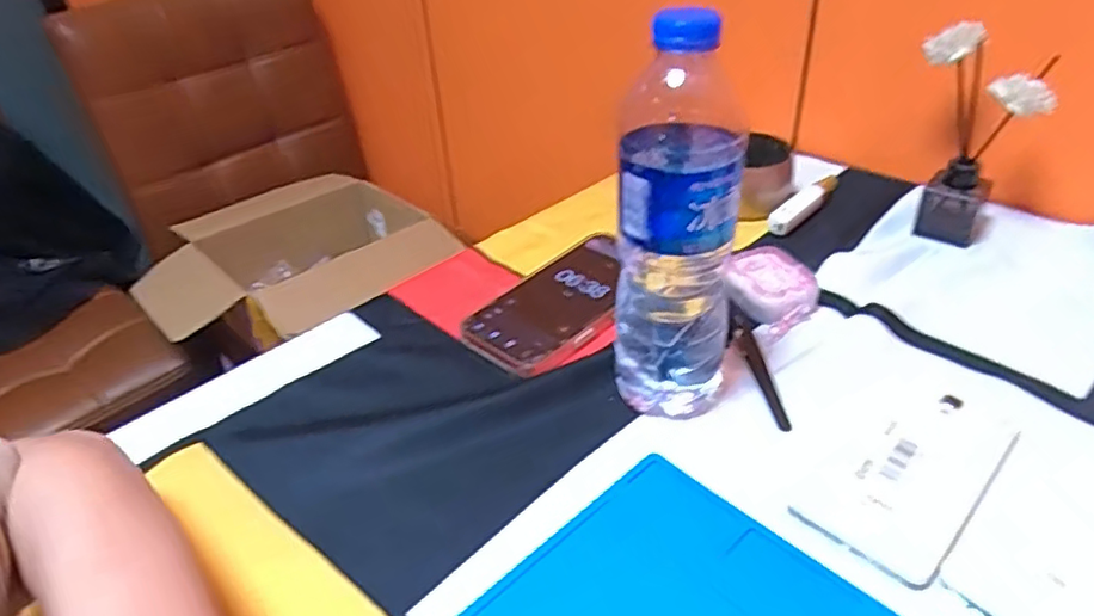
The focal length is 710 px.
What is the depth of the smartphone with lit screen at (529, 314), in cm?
53.0
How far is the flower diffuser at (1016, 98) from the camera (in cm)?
55.5
